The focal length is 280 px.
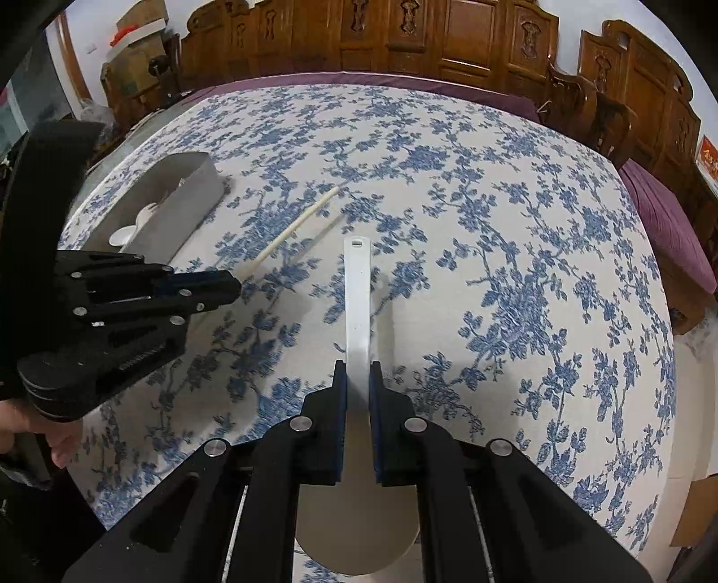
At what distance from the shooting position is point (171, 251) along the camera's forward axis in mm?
235

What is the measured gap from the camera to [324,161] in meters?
0.296

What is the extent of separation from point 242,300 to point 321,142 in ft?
0.804

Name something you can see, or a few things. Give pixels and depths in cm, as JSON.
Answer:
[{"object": "smooth plastic rice paddle", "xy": [357, 287], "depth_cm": 12.8}]

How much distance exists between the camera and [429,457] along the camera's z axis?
0.206 ft

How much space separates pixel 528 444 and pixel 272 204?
12.03 inches

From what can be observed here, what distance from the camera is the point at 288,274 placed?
217mm

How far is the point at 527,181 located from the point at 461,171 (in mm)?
88

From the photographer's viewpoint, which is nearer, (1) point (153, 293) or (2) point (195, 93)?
(1) point (153, 293)

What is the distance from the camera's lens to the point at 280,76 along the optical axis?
3.117 feet

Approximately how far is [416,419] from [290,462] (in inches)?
1.59

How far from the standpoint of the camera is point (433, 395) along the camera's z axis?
164 millimetres

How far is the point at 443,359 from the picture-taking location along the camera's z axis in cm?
17.5

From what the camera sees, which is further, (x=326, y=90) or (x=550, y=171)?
(x=326, y=90)

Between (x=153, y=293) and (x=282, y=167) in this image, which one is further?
(x=282, y=167)

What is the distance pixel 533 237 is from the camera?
224mm

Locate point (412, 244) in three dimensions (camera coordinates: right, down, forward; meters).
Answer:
(0.046, -0.048, 0.224)

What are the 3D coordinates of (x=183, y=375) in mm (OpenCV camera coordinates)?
(-135, 56, 179)
